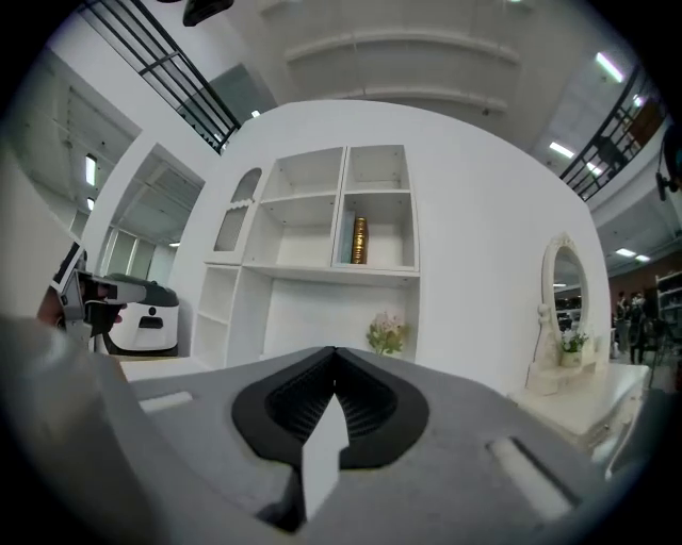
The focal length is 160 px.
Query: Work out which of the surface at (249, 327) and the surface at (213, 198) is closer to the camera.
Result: The surface at (249, 327).
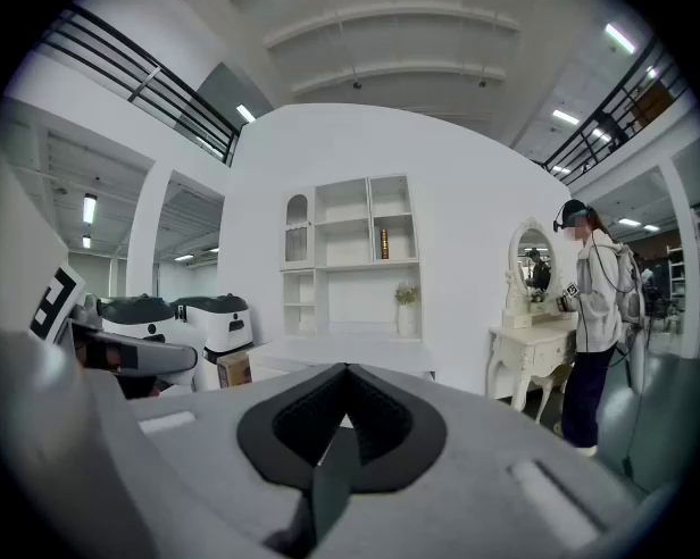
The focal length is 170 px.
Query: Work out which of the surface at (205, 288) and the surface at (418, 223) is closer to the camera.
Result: The surface at (418, 223).
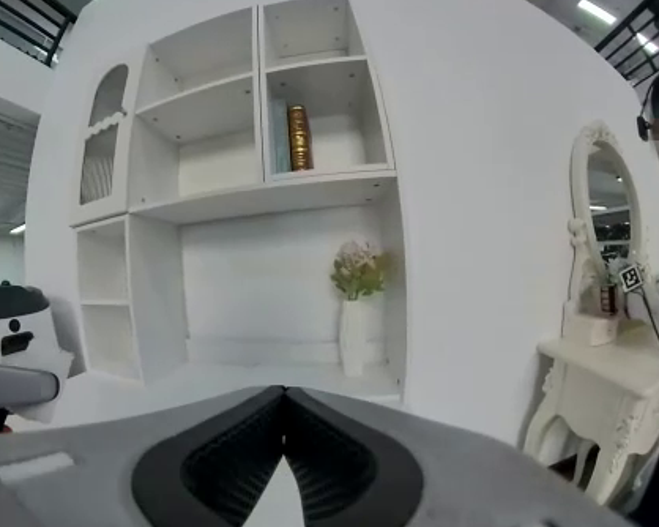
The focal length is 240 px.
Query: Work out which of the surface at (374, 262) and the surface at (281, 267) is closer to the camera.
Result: The surface at (374, 262).
